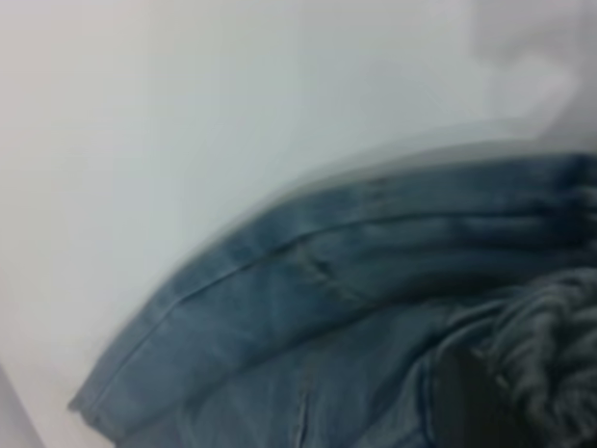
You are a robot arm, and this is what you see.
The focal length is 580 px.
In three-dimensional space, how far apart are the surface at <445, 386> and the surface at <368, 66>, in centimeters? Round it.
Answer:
About 9 centimeters apart.
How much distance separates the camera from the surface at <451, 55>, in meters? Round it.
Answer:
0.15 meters.
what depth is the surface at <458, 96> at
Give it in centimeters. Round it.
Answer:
About 15 centimeters from the camera.
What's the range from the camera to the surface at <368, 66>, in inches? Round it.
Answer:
Maybe 6 inches.
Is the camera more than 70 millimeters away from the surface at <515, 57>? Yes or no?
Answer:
Yes.
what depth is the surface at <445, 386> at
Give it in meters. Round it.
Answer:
It's roughly 0.10 meters from the lens.
